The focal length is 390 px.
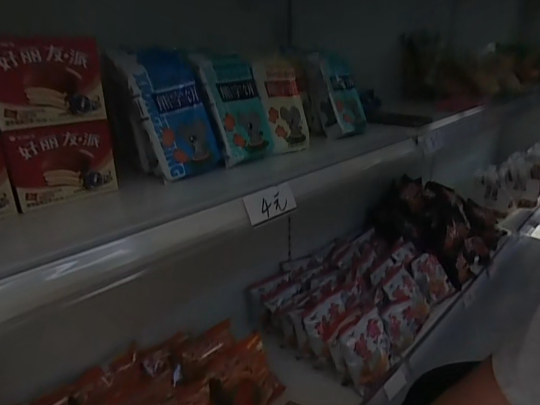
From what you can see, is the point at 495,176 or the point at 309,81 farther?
the point at 495,176

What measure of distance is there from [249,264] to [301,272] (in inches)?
5.90

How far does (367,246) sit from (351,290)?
256 mm

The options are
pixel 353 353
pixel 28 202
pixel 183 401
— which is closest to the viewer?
pixel 28 202

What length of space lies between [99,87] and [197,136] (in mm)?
129

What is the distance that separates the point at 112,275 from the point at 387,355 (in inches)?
27.48

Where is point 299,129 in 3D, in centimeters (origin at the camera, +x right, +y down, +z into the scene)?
(4.8, -11.8, 63.2)

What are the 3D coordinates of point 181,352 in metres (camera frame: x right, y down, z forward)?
(-0.181, 0.306, 0.791)

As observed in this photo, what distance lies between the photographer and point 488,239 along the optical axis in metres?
1.435

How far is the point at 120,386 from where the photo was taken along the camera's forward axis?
0.695 m

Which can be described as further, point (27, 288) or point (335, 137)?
point (335, 137)

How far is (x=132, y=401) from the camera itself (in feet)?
2.270

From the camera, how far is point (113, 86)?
0.506m

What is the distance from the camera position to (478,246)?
136.9 cm

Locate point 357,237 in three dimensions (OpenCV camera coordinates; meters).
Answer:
(0.280, 0.112, 1.242)

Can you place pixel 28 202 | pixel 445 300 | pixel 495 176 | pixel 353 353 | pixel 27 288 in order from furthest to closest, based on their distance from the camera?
pixel 495 176, pixel 445 300, pixel 353 353, pixel 28 202, pixel 27 288

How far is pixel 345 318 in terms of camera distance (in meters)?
0.832

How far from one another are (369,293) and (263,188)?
2.029 feet

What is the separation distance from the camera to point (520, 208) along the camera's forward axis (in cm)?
177.8

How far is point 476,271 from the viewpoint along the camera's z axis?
1267 mm

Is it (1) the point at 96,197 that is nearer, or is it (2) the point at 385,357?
(1) the point at 96,197

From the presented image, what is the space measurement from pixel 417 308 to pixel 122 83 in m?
0.837

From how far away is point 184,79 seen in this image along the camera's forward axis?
0.501m
